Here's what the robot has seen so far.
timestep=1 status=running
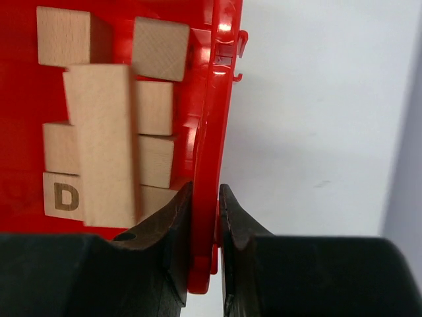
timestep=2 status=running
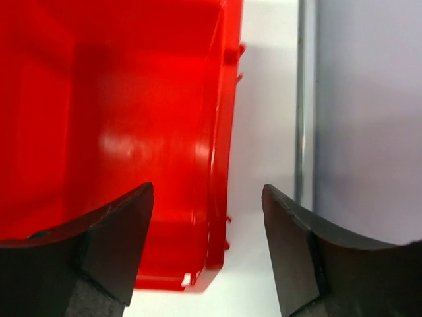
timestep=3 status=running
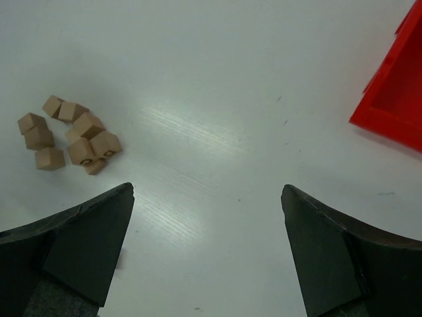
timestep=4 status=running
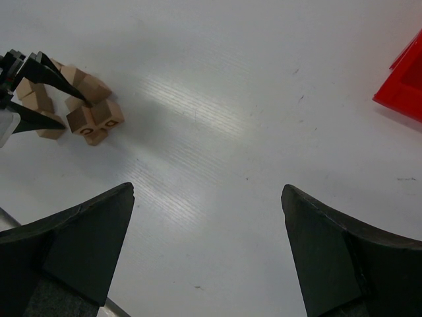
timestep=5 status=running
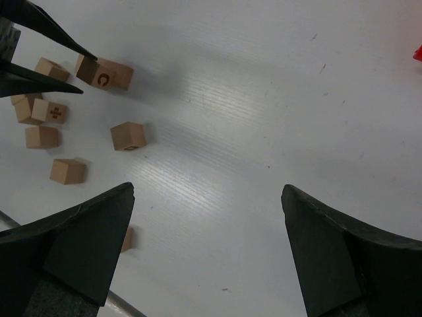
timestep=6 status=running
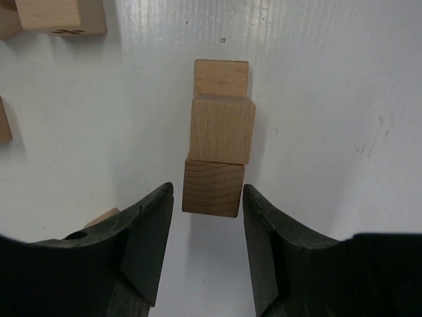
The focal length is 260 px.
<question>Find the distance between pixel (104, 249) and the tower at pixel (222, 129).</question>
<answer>3.0 in</answer>
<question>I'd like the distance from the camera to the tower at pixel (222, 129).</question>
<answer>4.8 in</answer>
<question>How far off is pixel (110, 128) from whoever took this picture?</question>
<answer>6.7 in</answer>
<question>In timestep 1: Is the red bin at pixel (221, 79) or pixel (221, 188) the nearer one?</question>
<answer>the red bin at pixel (221, 79)</answer>
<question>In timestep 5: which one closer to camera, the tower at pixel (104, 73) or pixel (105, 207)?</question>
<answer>pixel (105, 207)</answer>
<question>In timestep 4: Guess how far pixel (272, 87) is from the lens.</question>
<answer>13.3 in</answer>
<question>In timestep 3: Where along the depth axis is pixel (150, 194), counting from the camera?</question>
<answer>15.4 in</answer>
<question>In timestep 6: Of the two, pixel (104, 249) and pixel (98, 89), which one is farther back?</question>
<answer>pixel (98, 89)</answer>
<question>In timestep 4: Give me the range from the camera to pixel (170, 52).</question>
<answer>15.1 in</answer>
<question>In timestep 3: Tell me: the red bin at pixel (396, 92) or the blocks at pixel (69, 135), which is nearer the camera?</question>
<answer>the red bin</answer>
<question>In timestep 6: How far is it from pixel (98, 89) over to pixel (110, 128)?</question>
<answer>1.0 in</answer>
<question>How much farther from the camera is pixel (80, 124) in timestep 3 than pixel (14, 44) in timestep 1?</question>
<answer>10.0 in</answer>
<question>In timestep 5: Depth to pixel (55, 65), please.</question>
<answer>14.9 in</answer>
